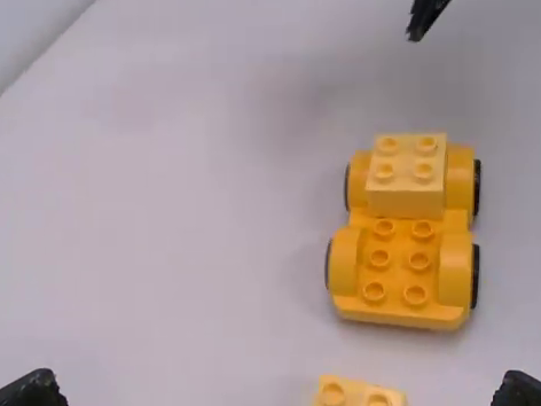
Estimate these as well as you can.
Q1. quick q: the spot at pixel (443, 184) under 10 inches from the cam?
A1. yes

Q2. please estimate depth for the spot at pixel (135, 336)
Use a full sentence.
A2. The camera is separated from the spot at pixel (135, 336) by 22.5 centimetres.

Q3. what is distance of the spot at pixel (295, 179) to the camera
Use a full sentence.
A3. From the lens, the spot at pixel (295, 179) is about 26.6 centimetres away.

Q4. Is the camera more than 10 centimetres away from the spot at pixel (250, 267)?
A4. yes

